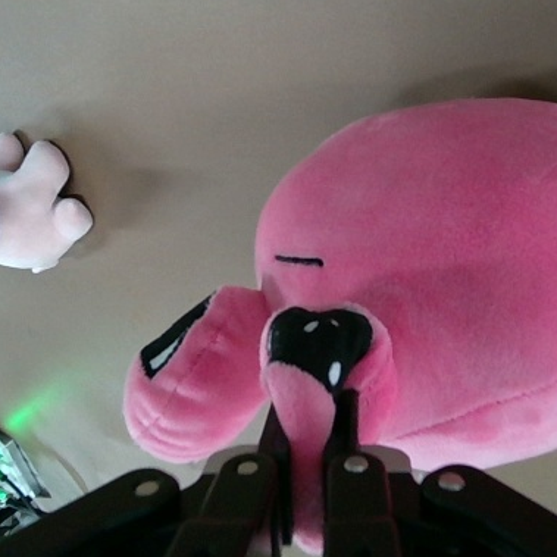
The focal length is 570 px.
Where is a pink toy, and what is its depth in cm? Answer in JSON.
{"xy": [485, 265], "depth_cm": 18.5}
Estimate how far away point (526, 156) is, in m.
0.21
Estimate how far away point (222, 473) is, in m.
0.12
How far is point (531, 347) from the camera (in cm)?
17.5
